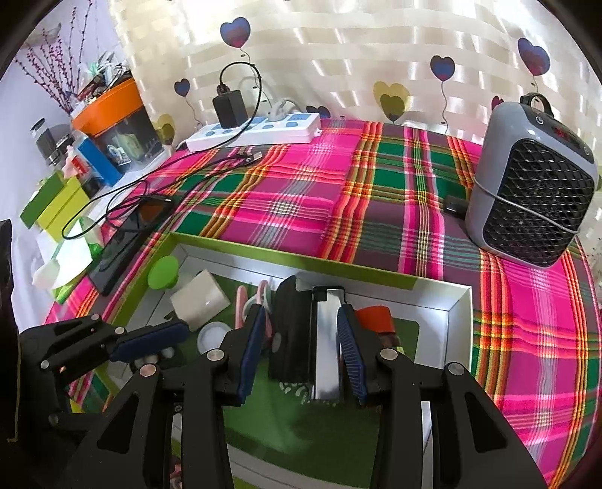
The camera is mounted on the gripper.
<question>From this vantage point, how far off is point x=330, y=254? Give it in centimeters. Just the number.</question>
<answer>18.8</answer>
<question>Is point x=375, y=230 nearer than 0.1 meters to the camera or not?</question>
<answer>No</answer>
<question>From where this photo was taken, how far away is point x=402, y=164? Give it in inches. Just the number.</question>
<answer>10.0</answer>
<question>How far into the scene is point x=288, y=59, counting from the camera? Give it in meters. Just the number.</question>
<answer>0.291</answer>
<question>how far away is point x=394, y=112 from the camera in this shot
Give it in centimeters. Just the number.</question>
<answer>31.6</answer>
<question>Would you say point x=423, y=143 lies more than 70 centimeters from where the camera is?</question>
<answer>No</answer>
